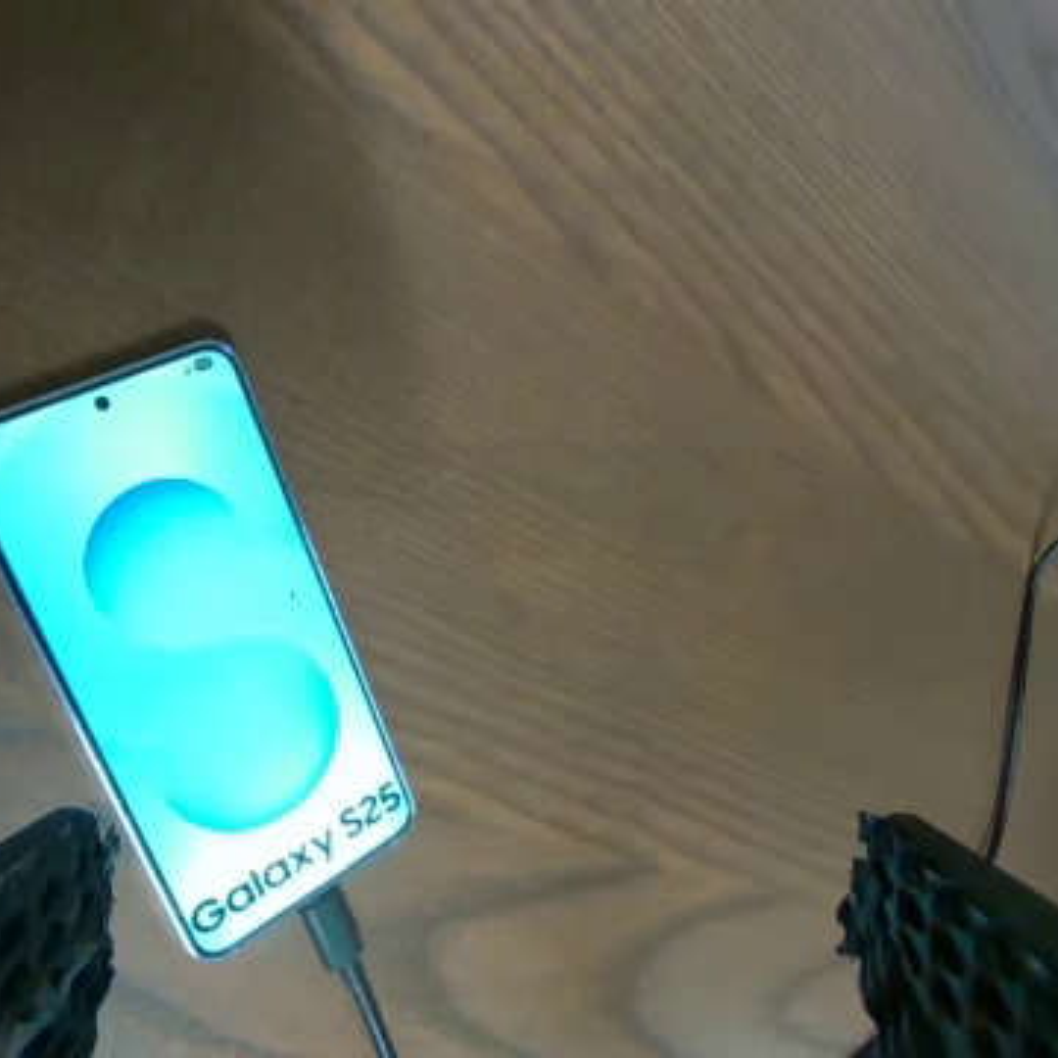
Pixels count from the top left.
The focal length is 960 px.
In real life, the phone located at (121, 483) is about 5.7 inches long.
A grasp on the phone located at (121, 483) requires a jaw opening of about 2.7 inches.
